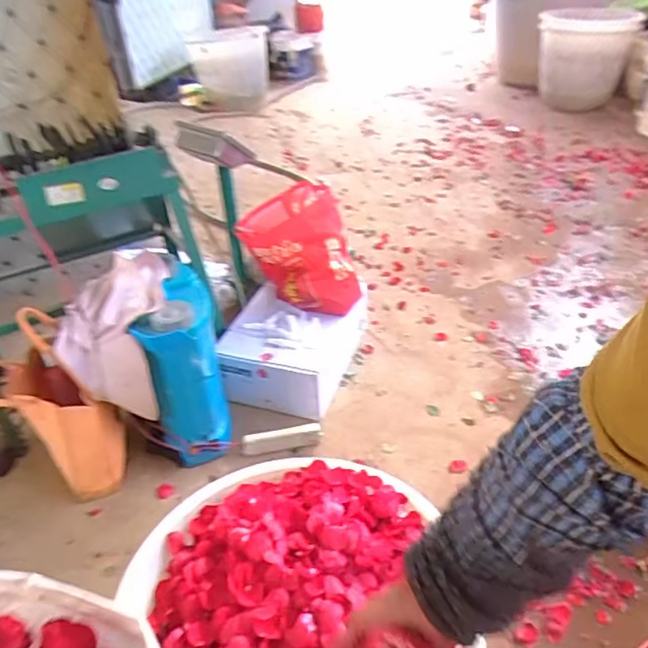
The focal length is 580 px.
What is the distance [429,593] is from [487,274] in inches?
81.87

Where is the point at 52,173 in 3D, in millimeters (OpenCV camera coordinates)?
(-667, -369, 1415)

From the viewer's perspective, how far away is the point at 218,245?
246.9cm

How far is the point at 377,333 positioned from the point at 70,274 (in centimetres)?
121.1

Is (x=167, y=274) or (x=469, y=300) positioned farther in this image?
(x=469, y=300)

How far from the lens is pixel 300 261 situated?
1.773 metres

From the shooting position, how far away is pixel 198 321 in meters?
1.371

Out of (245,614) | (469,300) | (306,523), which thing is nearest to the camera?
(245,614)

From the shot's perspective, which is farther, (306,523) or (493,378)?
(493,378)

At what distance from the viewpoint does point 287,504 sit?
3.288 feet

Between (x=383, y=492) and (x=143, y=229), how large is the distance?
121.5 cm

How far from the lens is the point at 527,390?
1.809 meters

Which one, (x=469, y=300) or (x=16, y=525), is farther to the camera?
(x=469, y=300)

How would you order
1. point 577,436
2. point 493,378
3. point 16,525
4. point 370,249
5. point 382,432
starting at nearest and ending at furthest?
point 577,436 → point 16,525 → point 382,432 → point 493,378 → point 370,249

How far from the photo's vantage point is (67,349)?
4.371ft

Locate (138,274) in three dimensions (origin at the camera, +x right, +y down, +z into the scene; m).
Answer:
(-0.454, -0.122, 1.408)

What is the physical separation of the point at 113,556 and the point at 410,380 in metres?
0.989

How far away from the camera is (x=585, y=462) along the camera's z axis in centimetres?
35.9

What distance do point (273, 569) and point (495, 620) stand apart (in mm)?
498

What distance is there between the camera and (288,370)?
164.8 cm

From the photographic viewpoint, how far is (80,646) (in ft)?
1.221

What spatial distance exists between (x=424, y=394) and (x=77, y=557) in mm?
1063

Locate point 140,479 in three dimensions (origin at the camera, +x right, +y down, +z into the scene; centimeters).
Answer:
(-49.3, 41.6, 154.6)
